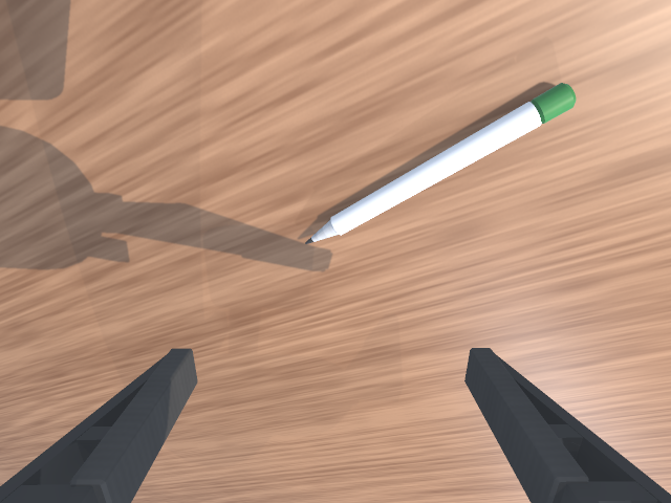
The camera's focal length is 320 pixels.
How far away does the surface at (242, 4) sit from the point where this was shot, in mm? 89
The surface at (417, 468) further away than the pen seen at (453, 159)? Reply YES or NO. YES
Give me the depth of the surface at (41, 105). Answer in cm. 11.0
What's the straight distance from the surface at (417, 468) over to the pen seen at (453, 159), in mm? 247
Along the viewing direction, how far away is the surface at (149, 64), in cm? 10.0
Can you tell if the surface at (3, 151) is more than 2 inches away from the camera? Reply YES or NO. YES
